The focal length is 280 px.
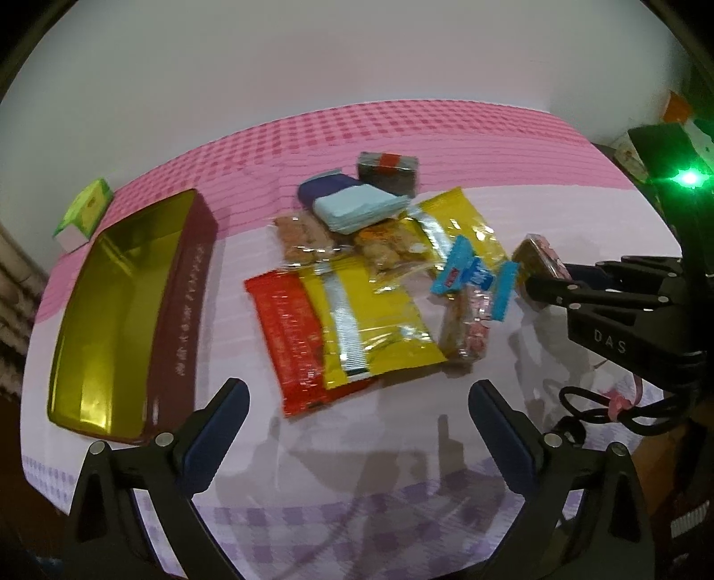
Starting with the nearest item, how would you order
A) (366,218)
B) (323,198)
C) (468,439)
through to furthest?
(468,439)
(366,218)
(323,198)

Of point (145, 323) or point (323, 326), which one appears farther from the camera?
point (145, 323)

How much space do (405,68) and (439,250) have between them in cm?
41.5

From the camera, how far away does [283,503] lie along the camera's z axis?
0.429 ft

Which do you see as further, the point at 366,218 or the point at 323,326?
the point at 366,218

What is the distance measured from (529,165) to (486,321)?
28.9cm

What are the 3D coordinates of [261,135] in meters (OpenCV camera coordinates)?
(-0.159, -0.273, 0.370)

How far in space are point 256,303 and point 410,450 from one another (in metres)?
0.143

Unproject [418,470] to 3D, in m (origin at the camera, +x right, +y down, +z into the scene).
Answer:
(0.036, 0.100, 0.139)

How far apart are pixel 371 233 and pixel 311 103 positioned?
37.3 centimetres

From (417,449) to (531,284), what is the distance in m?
0.134

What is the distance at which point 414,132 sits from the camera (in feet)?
1.086

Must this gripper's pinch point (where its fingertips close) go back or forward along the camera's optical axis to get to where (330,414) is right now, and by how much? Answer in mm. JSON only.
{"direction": "forward", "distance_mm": 30}

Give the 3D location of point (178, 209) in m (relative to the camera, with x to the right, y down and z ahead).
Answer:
(-0.193, -0.100, 0.237)

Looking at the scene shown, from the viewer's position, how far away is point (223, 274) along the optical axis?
226mm

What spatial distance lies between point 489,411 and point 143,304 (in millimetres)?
297

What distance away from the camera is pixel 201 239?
0.220 meters

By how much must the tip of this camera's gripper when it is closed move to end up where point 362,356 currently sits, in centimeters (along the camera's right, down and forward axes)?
(0.3, -0.5, 2.0)

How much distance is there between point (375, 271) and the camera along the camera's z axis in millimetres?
184

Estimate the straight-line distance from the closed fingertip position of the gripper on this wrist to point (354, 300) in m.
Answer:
0.053

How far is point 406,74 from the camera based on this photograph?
0.365 meters

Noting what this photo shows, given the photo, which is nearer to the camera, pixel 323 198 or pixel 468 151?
pixel 323 198

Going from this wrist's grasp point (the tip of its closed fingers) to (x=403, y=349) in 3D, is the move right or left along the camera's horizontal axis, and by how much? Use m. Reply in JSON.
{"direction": "right", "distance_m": 0.027}

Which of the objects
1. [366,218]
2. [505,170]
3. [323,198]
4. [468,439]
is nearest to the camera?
[468,439]

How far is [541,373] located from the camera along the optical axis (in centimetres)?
16.0

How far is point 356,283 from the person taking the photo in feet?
0.588

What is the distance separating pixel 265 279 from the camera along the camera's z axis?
19.9 cm
